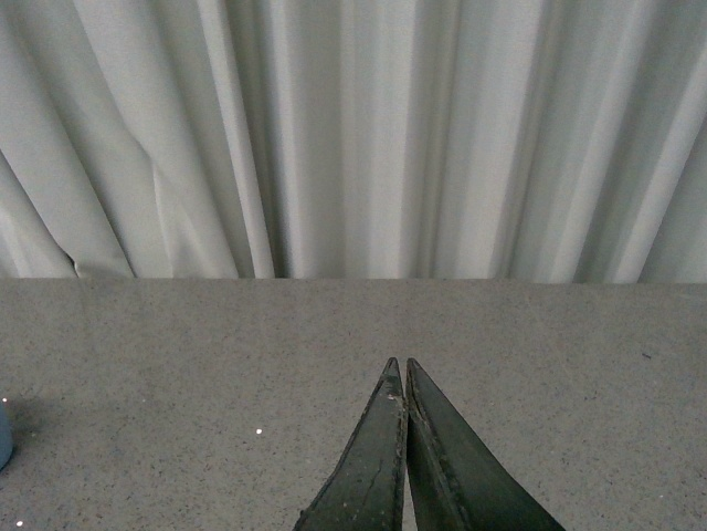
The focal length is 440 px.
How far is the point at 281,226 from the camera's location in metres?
0.64

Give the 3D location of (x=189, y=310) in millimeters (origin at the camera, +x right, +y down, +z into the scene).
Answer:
(-217, 52, 578)

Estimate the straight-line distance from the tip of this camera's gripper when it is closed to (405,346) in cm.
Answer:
42.8

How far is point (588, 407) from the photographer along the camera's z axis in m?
0.44

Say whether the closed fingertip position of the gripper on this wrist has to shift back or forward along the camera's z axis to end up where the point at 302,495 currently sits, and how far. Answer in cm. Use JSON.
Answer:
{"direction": "forward", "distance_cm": 26.4}

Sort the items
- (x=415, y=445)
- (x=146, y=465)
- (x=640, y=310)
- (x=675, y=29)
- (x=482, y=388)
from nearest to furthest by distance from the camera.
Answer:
(x=415, y=445)
(x=146, y=465)
(x=482, y=388)
(x=675, y=29)
(x=640, y=310)

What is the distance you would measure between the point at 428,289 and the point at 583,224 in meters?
0.23

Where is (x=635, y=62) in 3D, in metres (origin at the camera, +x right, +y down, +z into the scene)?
(0.315, -0.233, 0.487)

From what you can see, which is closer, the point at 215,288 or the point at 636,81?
the point at 636,81

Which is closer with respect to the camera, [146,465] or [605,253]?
[146,465]

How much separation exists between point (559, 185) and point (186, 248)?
0.53m

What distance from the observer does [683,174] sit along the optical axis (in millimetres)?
593

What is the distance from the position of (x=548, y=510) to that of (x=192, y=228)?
51.9 cm

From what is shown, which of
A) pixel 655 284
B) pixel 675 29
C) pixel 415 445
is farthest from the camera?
pixel 655 284

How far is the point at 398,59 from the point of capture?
50.1 centimetres

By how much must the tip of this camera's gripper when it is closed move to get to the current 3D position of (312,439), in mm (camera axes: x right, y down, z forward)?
(-47, 135, 310)

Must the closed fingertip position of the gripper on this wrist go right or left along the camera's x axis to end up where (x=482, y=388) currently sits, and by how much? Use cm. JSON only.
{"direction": "right", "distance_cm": 12.8}

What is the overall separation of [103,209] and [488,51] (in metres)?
0.54

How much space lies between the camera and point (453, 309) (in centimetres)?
58.2

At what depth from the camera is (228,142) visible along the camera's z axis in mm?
567

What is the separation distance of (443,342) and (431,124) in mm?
281

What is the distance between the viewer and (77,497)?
1.187ft

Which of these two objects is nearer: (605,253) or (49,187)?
(49,187)

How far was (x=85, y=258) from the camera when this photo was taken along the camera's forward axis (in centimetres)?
61.5

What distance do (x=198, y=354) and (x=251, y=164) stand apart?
9.56 inches

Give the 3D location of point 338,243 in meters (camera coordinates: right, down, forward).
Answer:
(-0.024, -0.041, 0.676)

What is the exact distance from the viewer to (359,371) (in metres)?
0.49
